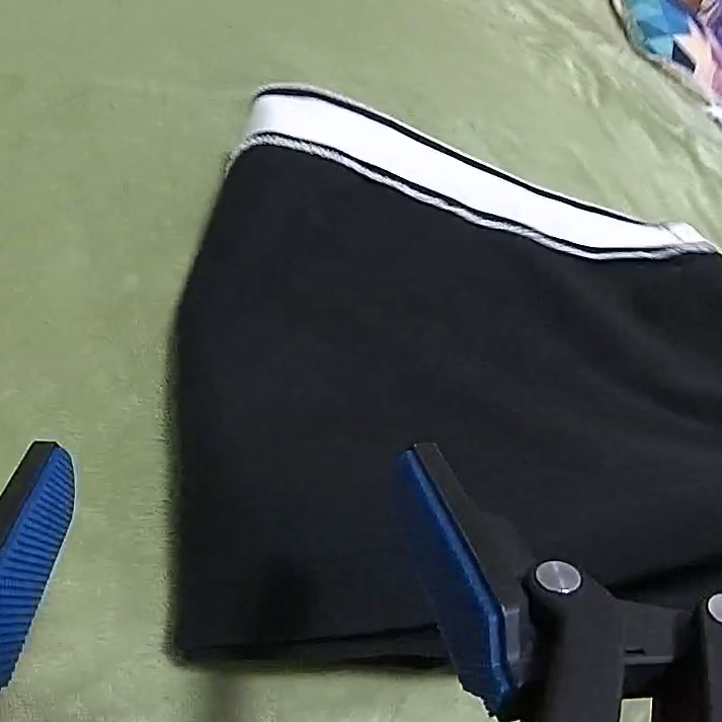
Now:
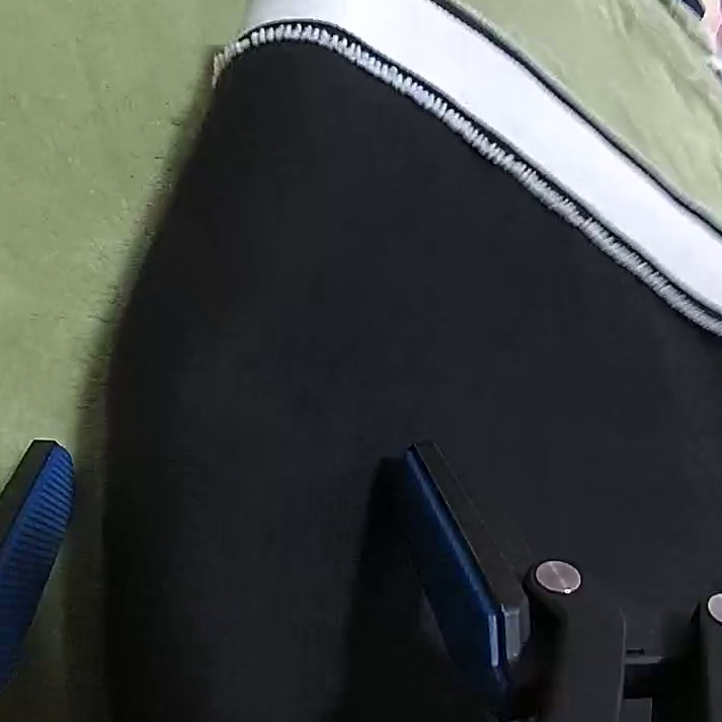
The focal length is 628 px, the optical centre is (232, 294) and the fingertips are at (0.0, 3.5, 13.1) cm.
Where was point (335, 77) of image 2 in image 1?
[312, 164]
